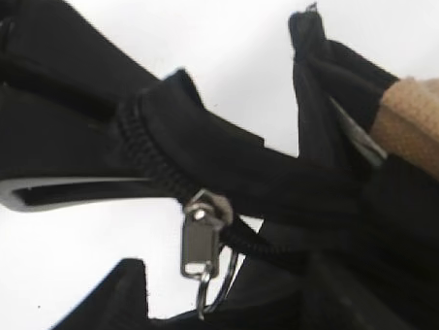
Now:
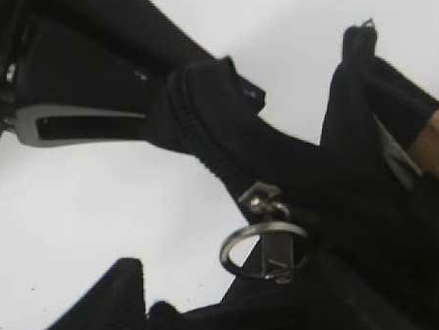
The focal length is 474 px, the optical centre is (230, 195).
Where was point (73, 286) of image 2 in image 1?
[77, 301]
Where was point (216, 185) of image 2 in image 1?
hidden
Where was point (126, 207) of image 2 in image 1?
[121, 217]
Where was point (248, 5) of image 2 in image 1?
[224, 2]
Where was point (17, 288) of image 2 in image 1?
[24, 308]
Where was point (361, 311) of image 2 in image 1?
on the gripper
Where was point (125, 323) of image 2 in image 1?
on the gripper
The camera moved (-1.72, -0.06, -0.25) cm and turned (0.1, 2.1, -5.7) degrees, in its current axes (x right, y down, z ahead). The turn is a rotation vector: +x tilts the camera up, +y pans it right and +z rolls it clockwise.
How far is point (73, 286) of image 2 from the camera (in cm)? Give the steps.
In image 1: (77, 301)
Lens distortion: small
Without the rotation = (77, 301) rotated by (-0.1, -2.1, 5.7) degrees = (48, 286)
Shift in x = 48 − 73 = -25 px
Pixels from centre = 48 − 230 = -182 px
Depth = (focal length × move right − pixels from centre × move ahead) ÷ shift = (474 × (-1.72) − (-182) × (-0.25)) ÷ (-25) = (-815.28 − 45.5) ÷ (-25) = -860.78 ÷ (-25) = 34.4 cm
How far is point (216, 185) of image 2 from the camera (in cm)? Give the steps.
In image 1: hidden, so can't triangulate
Depth ≈ 33.2 cm
